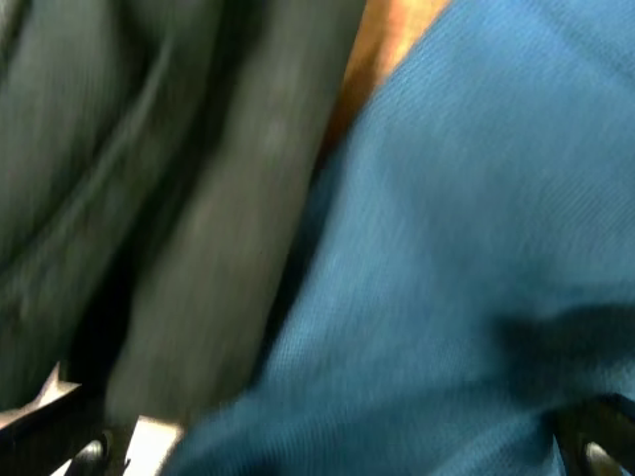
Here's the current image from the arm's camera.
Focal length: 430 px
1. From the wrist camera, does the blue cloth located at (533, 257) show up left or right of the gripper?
right
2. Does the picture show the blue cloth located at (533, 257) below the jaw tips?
no
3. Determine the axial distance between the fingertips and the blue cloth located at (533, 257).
approx. 0.9 centimeters
